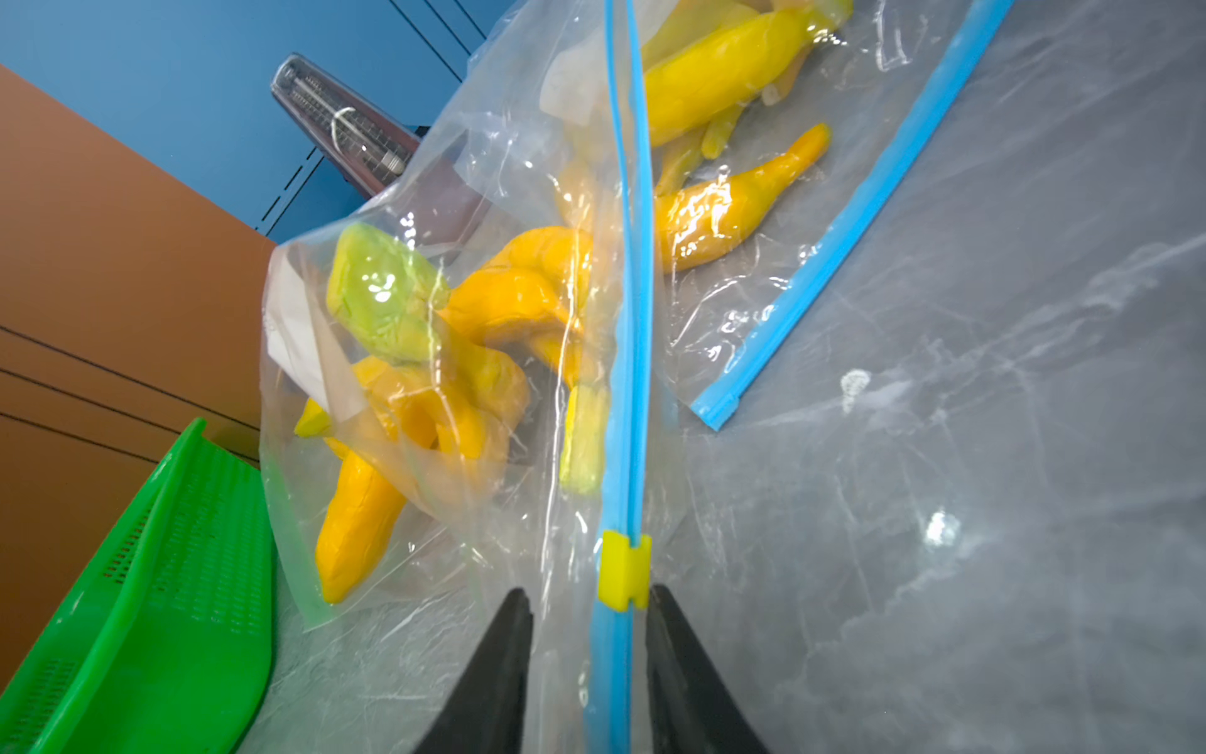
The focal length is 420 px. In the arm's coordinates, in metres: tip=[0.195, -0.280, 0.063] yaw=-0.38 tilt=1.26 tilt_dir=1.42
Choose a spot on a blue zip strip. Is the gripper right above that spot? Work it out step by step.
Blue zip strip: pixel (718, 399)
Where the gripper would land: (697, 646)
Error right in the picture ≈ 0.027 m
Error up in the picture ≈ 0.071 m
Picture right, in the arm's axes = (cos(yaw), sin(yaw)) = (cos(-0.38), sin(-0.38)) = (0.929, -0.371)
Picture up, in the arm's axes = (-sin(yaw), cos(yaw)) = (0.371, 0.929)
Move = error right × picture right + error up × picture up = 0.027 × (0.929, -0.371) + 0.071 × (0.371, 0.929) = (0.051, 0.056) m
Target = tip + move = (0.195, -0.280) + (0.051, 0.056) = (0.246, -0.224) m
Length of the move = √(0.051² + 0.056²) = 0.076 m
Lined up (within 0.02 m)? 0.076 ≥ 0.02, so no
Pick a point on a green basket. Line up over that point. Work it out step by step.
Green basket: pixel (144, 671)
Where the gripper would land: (697, 646)
Error right in the picture ≈ -0.287 m
Error up in the picture ≈ 0.011 m (measured parallel to the ground, though from here the point appears below the landing spot)
Picture right, in the arm's axes = (cos(yaw), sin(yaw)) = (cos(-0.38), sin(-0.38)) = (0.929, -0.371)
Picture up, in the arm's axes = (-sin(yaw), cos(yaw)) = (0.371, 0.929)
Move = error right × picture right + error up × picture up = -0.287 × (0.929, -0.371) + 0.011 × (0.371, 0.929) = (-0.263, 0.117) m
Target = tip + move = (0.195, -0.280) + (-0.263, 0.117) = (-0.068, -0.163) m
Length of the move = √((-0.263)² + 0.117²) = 0.288 m
Lined up before the move (within 0.02 m)? 0.288 ≥ 0.02, so no
